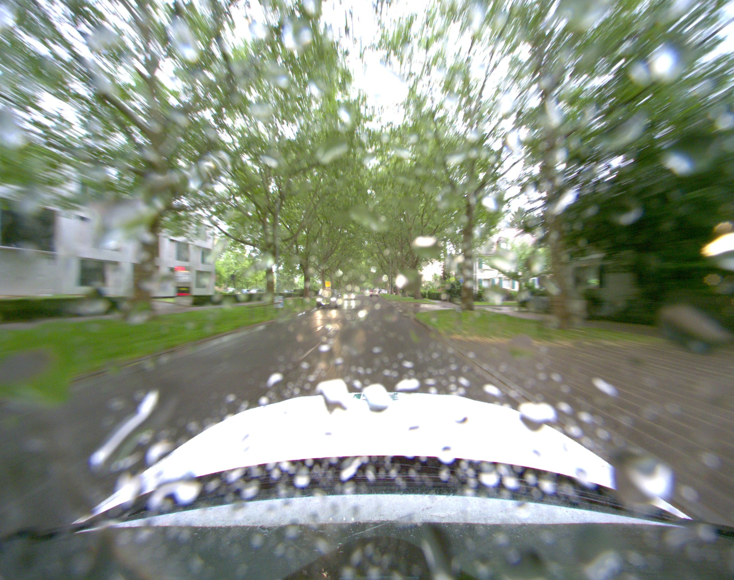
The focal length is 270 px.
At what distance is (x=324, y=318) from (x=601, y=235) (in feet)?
42.6

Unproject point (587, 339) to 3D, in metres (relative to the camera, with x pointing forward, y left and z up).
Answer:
(7.51, -5.89, -1.38)

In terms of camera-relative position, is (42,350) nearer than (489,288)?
Yes

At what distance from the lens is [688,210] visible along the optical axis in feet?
32.4

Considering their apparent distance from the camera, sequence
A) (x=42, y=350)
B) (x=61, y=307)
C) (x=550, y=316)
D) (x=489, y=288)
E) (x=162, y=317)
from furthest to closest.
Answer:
(x=489, y=288) > (x=61, y=307) > (x=162, y=317) > (x=550, y=316) > (x=42, y=350)

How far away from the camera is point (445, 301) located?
36090 mm

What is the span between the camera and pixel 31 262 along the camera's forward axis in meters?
19.7

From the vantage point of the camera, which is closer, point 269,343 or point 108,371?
point 108,371

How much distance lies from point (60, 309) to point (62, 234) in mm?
14377

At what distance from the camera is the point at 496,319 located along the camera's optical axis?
12259 millimetres

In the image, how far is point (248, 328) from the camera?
11.3 metres

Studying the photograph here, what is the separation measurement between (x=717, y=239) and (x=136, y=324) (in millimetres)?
19689

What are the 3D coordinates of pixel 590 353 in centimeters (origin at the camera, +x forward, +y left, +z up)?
(613, -487, -144)

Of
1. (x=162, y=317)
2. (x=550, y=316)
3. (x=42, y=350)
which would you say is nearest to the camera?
(x=42, y=350)

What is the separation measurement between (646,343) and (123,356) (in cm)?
1283

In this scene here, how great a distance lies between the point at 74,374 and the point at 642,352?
11.7 meters

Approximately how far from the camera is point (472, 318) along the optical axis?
41.5 ft

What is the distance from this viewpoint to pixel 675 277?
10.6m

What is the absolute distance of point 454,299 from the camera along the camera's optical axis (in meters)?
37.3

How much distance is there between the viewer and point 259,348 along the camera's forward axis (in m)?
7.13

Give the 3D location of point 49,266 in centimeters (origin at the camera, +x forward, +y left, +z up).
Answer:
(2103, 2467, 162)

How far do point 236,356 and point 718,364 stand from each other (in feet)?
31.8

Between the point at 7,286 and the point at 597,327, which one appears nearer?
the point at 597,327
